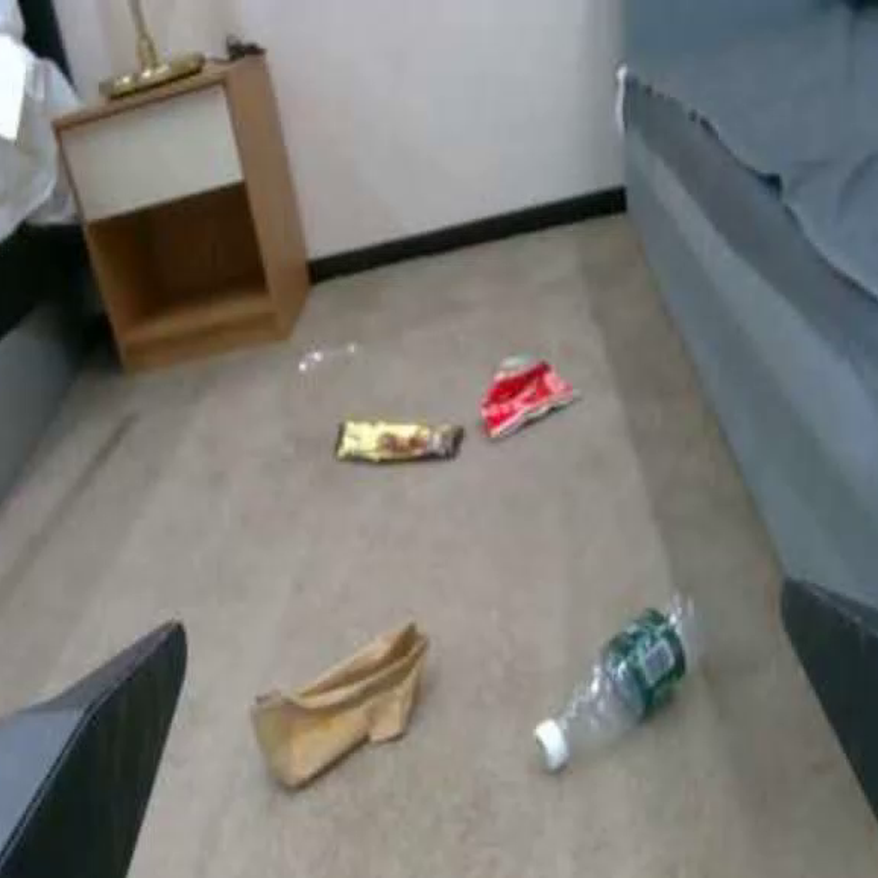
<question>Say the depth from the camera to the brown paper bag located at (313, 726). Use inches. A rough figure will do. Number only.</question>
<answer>29</answer>
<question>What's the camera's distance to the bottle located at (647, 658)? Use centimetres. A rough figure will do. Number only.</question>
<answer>67</answer>
